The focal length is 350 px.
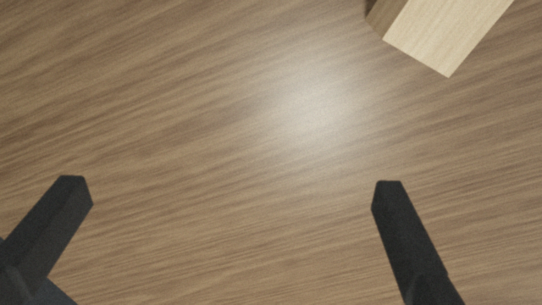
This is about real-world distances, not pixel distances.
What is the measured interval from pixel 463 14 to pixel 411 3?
0.03 meters

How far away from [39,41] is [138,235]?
192 mm

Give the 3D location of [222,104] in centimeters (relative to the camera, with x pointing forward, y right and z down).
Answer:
(26.4, -3.7, -3.6)

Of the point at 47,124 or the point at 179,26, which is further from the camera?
the point at 47,124

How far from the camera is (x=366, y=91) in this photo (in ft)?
0.84

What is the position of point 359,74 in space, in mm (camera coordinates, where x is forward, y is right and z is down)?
(248, 63, -55)

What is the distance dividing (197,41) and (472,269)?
13.62 inches

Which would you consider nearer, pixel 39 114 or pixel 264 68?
pixel 264 68

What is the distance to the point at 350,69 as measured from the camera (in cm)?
24.6

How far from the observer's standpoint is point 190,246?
34.9 centimetres

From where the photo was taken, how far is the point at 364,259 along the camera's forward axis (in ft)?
1.16

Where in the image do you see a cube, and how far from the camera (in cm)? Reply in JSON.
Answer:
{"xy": [435, 28], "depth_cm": 18.5}

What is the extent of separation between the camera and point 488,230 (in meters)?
0.33

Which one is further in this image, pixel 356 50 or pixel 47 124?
pixel 47 124

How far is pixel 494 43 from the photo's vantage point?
0.23 meters

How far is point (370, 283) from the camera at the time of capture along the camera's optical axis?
0.37 metres

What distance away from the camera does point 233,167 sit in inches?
11.62

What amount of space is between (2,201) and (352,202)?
323 millimetres
